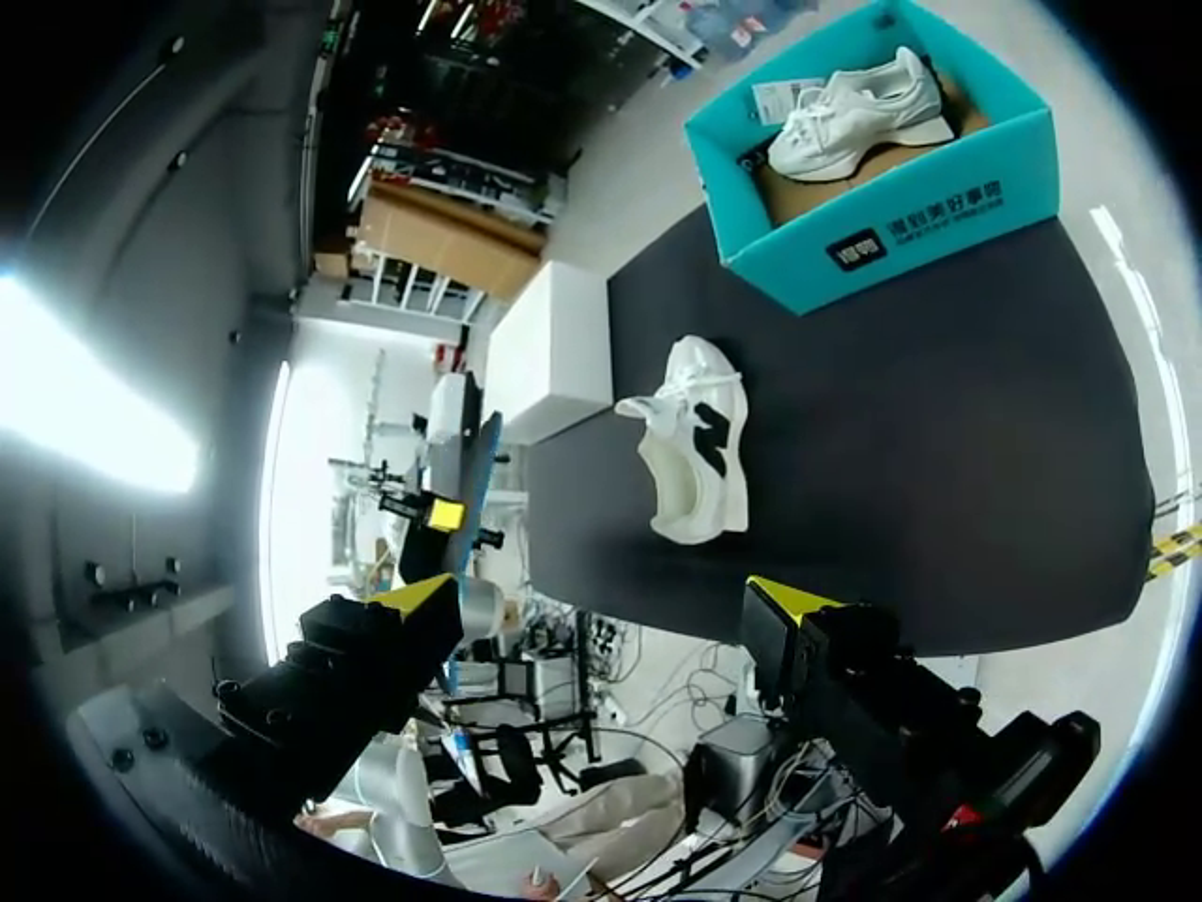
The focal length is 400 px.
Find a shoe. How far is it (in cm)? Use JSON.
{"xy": [695, 418], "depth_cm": 48.8}
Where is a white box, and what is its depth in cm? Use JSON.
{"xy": [549, 380], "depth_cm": 69.2}
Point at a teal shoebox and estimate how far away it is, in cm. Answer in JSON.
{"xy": [812, 245], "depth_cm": 31.0}
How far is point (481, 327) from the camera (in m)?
4.541
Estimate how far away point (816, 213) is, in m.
0.269
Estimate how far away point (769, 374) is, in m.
0.482
